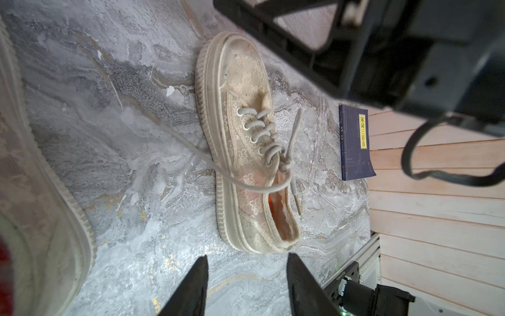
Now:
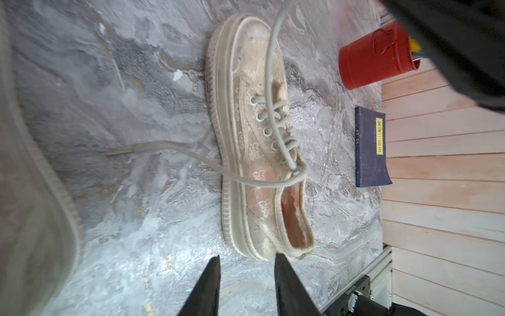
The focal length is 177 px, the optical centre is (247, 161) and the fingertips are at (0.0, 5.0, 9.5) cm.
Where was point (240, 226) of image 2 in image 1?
[233, 223]
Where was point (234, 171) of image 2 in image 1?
[226, 175]
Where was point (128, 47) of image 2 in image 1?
[123, 69]
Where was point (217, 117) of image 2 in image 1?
[208, 127]
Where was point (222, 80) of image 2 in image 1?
[210, 94]
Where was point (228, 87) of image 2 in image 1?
[217, 101]
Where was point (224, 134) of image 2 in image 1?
[215, 142]
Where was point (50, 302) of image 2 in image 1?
[72, 301]
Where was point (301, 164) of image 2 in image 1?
[283, 171]
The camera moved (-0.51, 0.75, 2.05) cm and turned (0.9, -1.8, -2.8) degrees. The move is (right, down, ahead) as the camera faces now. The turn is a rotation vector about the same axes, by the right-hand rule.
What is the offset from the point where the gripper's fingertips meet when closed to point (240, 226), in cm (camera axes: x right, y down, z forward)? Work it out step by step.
Same point in image 1: (233, 223)
Lens distortion: small
Corrected for the turn = (233, 223) rotated by (-0.9, 1.8, 2.8) degrees = (235, 225)
Shift in x = 235 - 240 = -5 px, too small to triangulate
Depth ≈ 17.6 cm
Right of the camera ≈ -0.7 cm
Down from the camera ≈ 6.0 cm
Offset = (right, down, depth) - fingertips = (-0.7, 6.0, 17.6) - (0.0, 5.0, 9.5) = (-0.7, 1.0, 8.1) cm
Between the fingers? no
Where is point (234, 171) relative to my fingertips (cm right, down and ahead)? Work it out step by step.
Same point in image 1: (226, 175)
Lens distortion: small
Corrected for the turn = (226, 175) rotated by (-0.9, 1.8, 2.8) degrees = (231, 177)
Shift in y = 177 - 171 = 6 px, too small to triangulate
Depth ≈ 17.7 cm
Right of the camera = (x - centre x) * depth / focal length = (234 - 247) * 17.7 / 177 = -1.3 cm
Down from the camera = (y - centre y) * depth / focal length = (171 - 161) * 17.7 / 177 = 1.0 cm
Offset = (right, down, depth) - fingertips = (-1.3, 1.0, 17.7) - (0.0, 5.0, 9.5) = (-1.3, -4.0, 8.2) cm
Between the fingers? no
